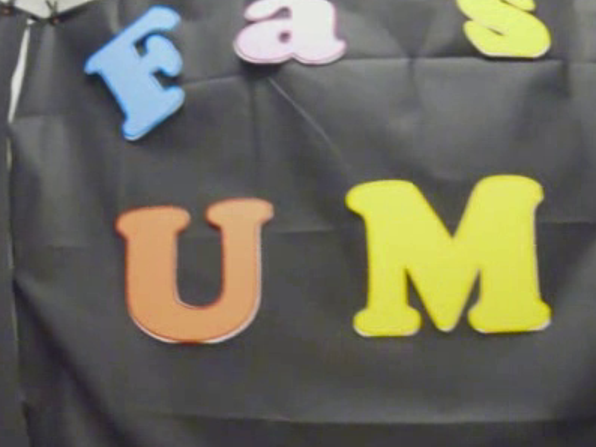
distance camera the spot at pixel (364, 119) Answer: 92 centimetres
Depth to the spot at pixel (430, 113), please. Answer: 90 centimetres
closer to camera: the spot at pixel (475, 426) or the spot at pixel (185, 227)? Answer: the spot at pixel (475, 426)
From where this photo was taken, how far away is the spot at pixel (448, 246)? Answer: 85 centimetres
In this picture, how far from the camera is the spot at pixel (590, 111)? Answer: 84 centimetres
What distance separates the spot at pixel (367, 335) from the camera? Answer: 84 centimetres
What's the straight distance from the spot at pixel (448, 246) over to the spot at pixel (185, 227)? Answer: 50 centimetres
Based on this photo, what's the distance between the spot at pixel (364, 119) and the spot at pixel (590, 111)? Answer: 49 centimetres
